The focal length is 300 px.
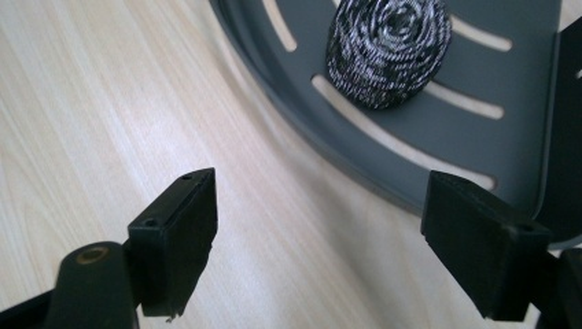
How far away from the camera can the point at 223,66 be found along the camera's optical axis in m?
0.187

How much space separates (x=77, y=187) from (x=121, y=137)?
0.042 meters

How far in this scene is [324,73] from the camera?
179 mm

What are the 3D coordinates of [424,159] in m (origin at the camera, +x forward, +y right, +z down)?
(0.168, 0.076, -0.003)

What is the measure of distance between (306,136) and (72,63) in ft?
0.545

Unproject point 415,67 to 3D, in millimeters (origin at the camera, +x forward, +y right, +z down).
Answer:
(140, 59, -46)

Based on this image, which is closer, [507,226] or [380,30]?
[507,226]

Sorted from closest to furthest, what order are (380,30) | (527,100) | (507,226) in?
(507,226) → (380,30) → (527,100)

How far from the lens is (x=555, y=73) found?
0.535 feet

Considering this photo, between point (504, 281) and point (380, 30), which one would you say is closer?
point (504, 281)

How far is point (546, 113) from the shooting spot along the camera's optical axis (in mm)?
162

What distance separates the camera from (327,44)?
0.180 meters

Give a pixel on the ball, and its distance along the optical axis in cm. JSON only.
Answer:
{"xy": [389, 48], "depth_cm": 13.8}

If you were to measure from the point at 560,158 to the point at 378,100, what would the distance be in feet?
0.311

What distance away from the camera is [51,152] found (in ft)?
0.634

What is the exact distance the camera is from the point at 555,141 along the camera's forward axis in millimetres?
155

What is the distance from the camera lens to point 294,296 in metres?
0.168

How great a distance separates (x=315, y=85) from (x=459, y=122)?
8.5 cm
